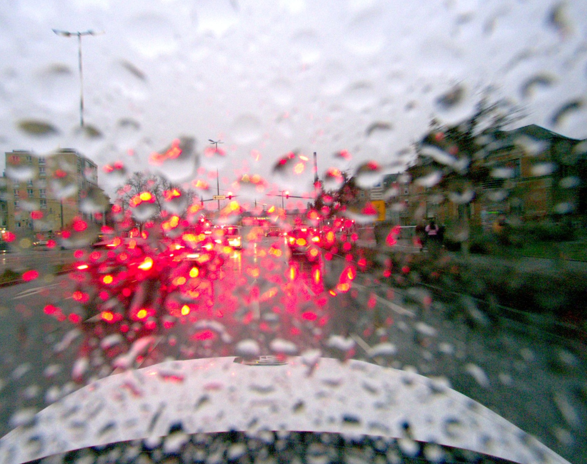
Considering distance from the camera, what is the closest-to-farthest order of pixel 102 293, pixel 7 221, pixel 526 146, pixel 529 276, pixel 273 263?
1. pixel 102 293
2. pixel 529 276
3. pixel 273 263
4. pixel 526 146
5. pixel 7 221

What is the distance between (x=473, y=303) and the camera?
7156mm

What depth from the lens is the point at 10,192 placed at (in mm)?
72155

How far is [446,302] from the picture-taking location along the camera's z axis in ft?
31.1

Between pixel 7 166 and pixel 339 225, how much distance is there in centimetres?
9272

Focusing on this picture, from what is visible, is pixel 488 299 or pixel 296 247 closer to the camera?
pixel 488 299

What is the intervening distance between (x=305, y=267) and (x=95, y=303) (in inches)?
562

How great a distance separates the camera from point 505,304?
6590 millimetres

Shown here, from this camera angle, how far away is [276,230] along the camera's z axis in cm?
1969

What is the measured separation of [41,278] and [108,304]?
264 inches

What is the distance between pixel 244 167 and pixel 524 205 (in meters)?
35.1

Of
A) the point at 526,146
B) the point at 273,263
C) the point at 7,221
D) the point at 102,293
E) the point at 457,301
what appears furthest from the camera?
the point at 7,221

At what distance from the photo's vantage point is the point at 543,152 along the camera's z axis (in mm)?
42808

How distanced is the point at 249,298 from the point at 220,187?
32.3 meters

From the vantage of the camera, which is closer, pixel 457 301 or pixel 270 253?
pixel 457 301

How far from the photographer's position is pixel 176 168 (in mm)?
36699

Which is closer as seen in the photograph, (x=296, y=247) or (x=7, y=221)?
(x=296, y=247)

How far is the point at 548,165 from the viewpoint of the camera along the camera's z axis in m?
42.4

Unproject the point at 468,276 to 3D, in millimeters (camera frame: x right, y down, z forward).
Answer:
(4353, 1106, 8881)

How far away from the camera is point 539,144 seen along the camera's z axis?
42959 mm

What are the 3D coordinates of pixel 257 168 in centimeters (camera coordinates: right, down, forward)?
(-458, -751, 3906)

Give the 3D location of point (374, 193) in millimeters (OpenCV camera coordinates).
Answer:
(3425, -1678, 14869)

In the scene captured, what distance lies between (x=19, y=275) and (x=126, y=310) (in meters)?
7.41
